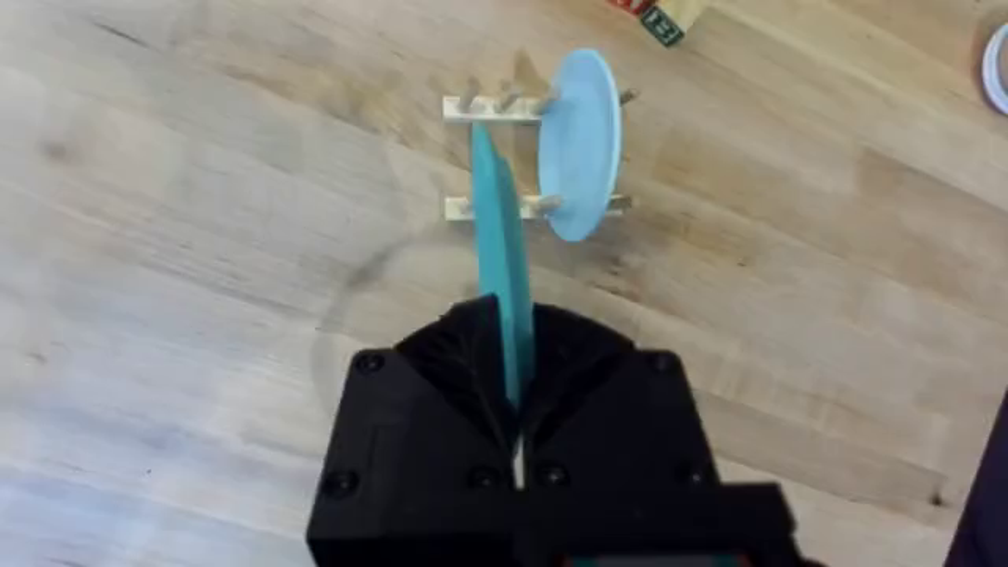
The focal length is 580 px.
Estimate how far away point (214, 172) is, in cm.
37.8
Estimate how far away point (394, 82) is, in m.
0.395
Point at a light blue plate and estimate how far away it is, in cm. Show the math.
Location: (583, 120)
Endpoints: (580, 51), (580, 240)
Apparent size = 240 - 51 = 189 px
Physical size ≈ 11.1 cm
Depth = focal length · physical size / apparent size = 580 · 11.1 / 189 = 34.1 cm
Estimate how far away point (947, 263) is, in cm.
48.3
